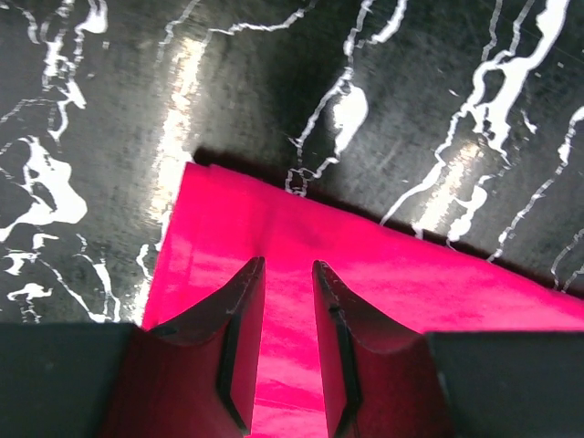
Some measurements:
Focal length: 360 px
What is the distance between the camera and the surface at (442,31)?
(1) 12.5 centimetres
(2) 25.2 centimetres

1

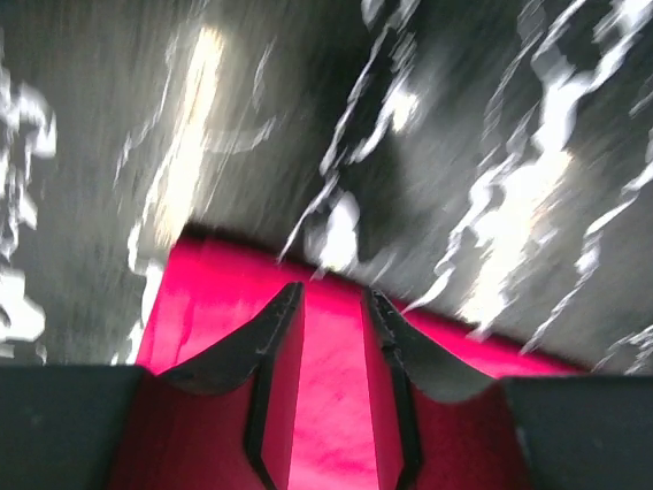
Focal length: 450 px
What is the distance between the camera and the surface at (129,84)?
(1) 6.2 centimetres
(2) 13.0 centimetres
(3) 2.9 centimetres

2

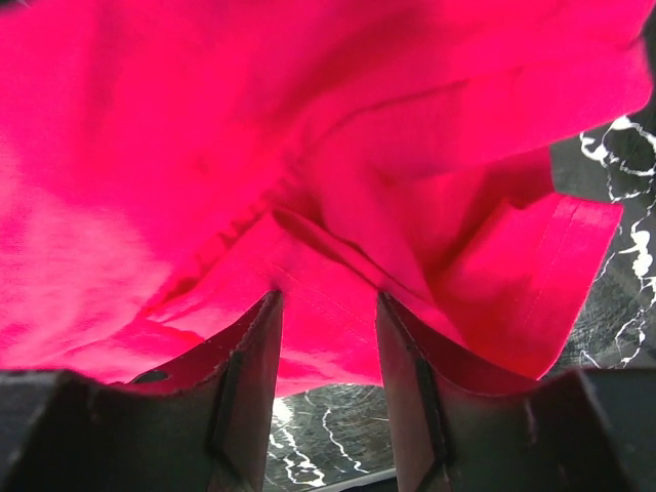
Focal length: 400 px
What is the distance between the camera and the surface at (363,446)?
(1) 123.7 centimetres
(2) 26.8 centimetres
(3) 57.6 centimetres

2

